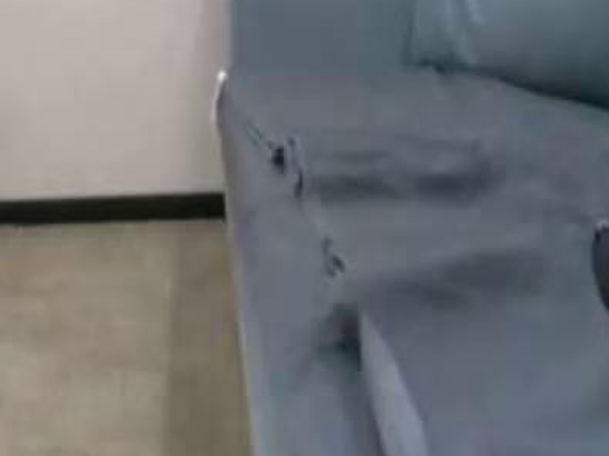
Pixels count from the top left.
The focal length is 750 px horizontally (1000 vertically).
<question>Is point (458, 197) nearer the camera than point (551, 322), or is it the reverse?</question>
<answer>Point (551, 322)</answer>
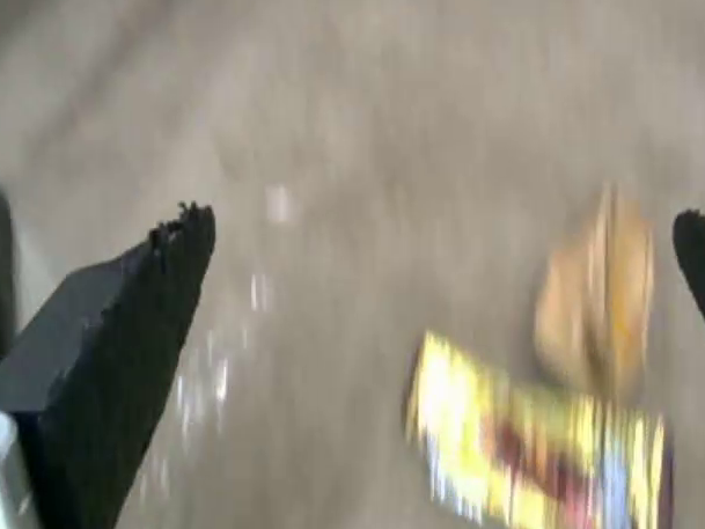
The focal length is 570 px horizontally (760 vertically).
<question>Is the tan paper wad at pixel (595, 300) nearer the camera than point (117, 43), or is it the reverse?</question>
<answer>The tan paper wad at pixel (595, 300)</answer>
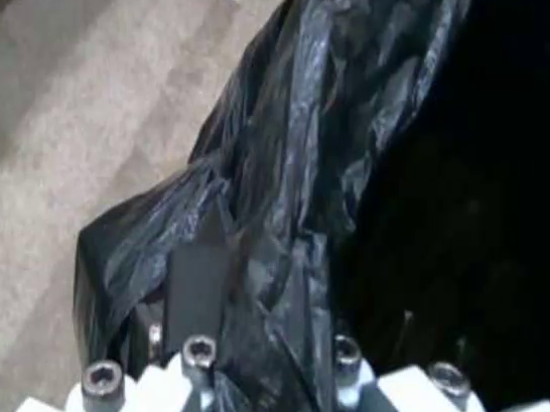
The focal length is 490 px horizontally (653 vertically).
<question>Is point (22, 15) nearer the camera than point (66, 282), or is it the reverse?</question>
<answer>Point (66, 282)</answer>
